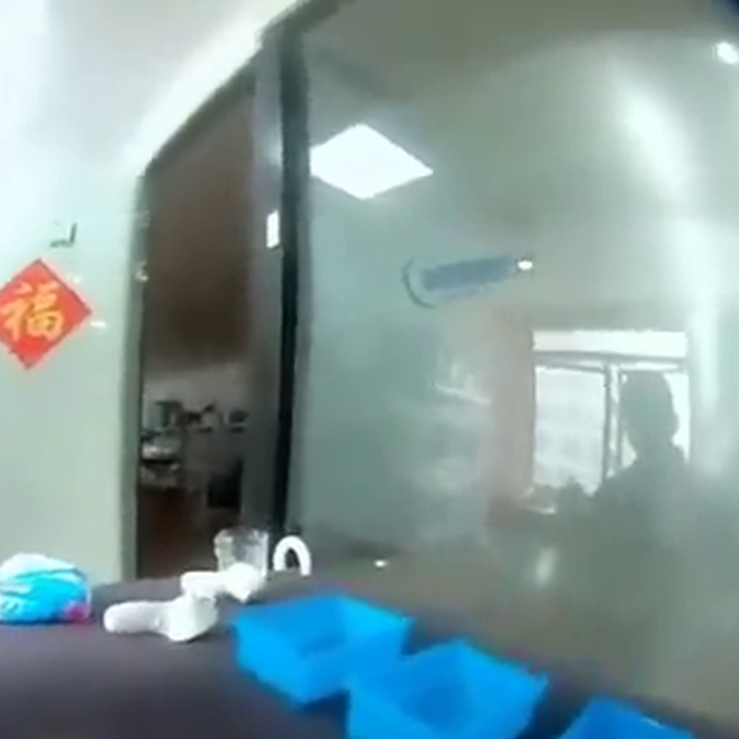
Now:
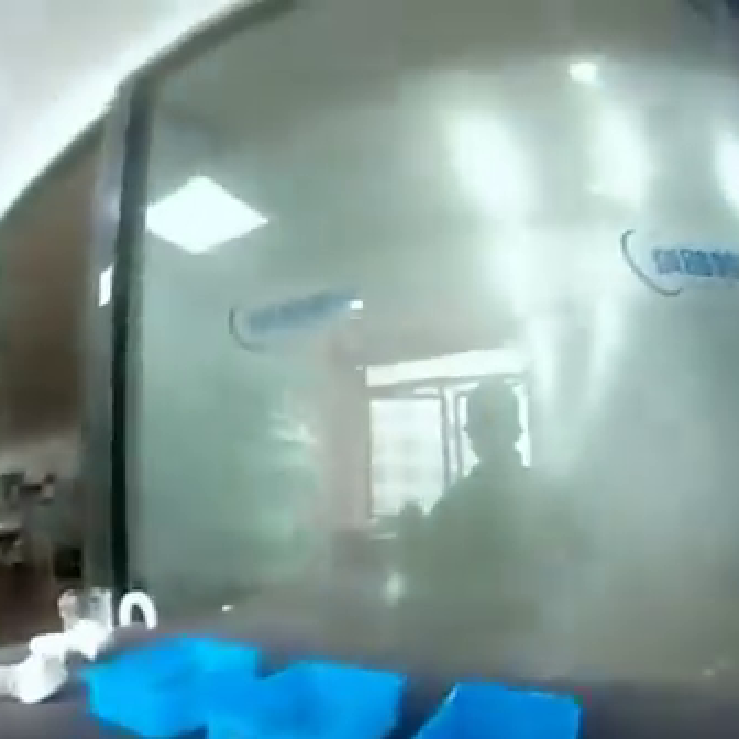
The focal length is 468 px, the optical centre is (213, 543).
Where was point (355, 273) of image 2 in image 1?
[524, 236]
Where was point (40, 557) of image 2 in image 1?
[195, 483]
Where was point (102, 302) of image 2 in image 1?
[269, 244]
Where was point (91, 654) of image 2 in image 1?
[242, 597]
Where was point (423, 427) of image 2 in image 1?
[587, 400]
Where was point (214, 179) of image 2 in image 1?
[376, 126]
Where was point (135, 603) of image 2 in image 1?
[290, 548]
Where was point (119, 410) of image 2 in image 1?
[287, 352]
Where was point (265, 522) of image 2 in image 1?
[427, 483]
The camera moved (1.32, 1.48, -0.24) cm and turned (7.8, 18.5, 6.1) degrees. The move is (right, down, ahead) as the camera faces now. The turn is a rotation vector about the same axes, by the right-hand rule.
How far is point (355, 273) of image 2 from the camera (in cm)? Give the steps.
Same point in image 1: (524, 236)
Lens distortion: too large to triangulate
Depth ≈ 58.6 cm
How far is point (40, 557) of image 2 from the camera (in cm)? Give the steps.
Same point in image 1: (195, 483)
Lens distortion: too large to triangulate
Depth ≈ 140.1 cm
